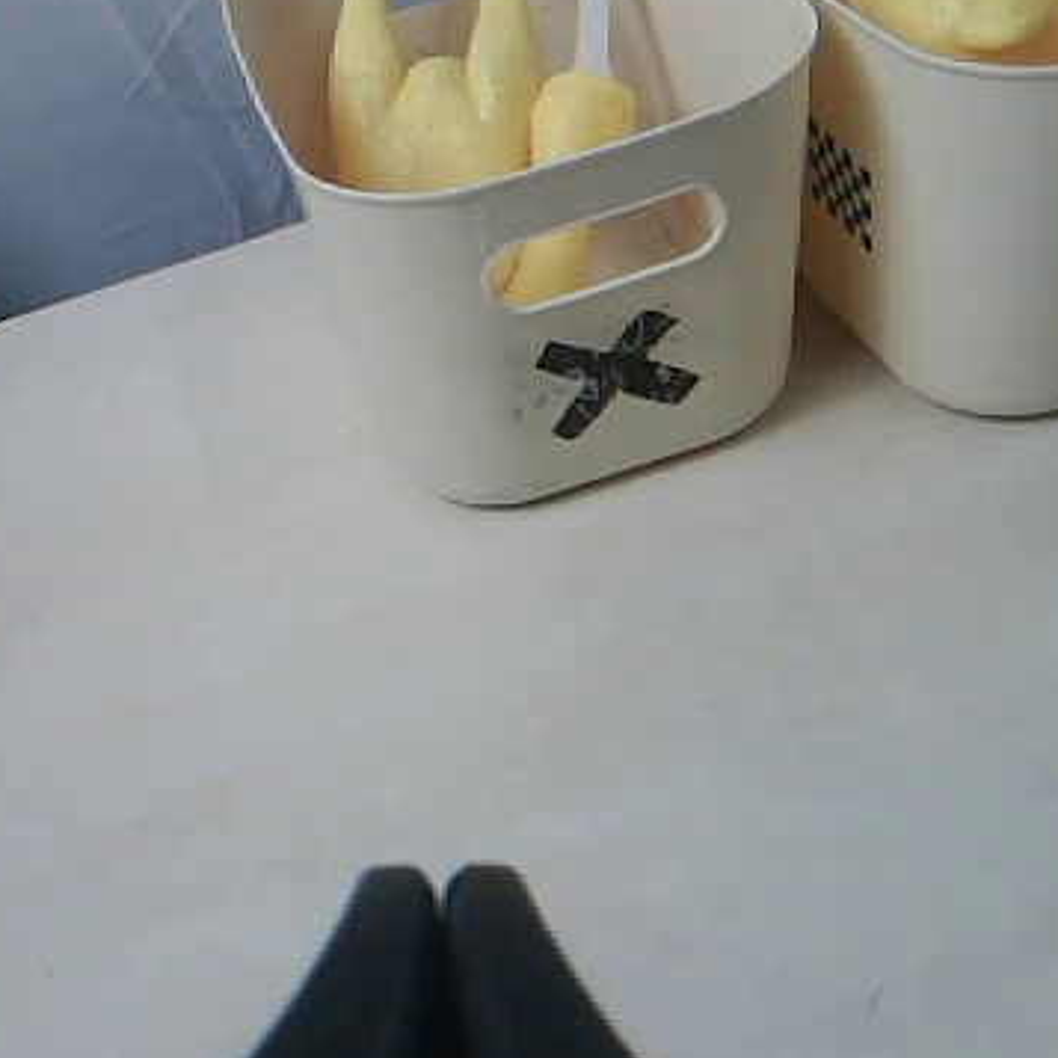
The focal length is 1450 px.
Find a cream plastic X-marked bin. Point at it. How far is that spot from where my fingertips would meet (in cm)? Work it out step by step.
Where the fingertips would meet: pixel (448, 966), depth ≈ 12.0 cm
Cream plastic X-marked bin: pixel (496, 401), depth ≈ 49.8 cm
Forward = object depth − fingertip depth = 49.8 − 12.0 = 37.8 cm
Right of the fingertips ≈ 2.2 cm
Down from the fingertips ≈ -9.2 cm
Total distance = √(forward² + right² + down²) = √(37.8² + 2.2² + (-9.2)²) = 39.0 cm
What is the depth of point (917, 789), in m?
0.43
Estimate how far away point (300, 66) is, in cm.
60.2
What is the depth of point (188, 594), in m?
0.55
